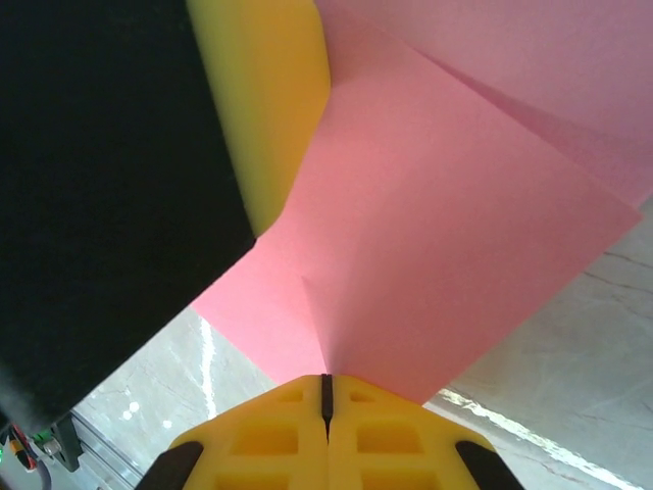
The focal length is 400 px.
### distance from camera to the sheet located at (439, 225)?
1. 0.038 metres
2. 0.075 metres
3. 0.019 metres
2.

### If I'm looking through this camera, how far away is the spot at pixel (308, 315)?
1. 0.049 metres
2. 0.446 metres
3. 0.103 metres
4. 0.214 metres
3.

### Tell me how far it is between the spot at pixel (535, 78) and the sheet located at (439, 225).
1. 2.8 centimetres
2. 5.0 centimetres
1.

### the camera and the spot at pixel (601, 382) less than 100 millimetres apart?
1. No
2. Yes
2.

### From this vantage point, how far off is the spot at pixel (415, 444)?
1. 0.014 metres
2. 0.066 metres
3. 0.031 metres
2.

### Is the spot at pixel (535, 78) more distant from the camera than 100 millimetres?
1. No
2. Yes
1.

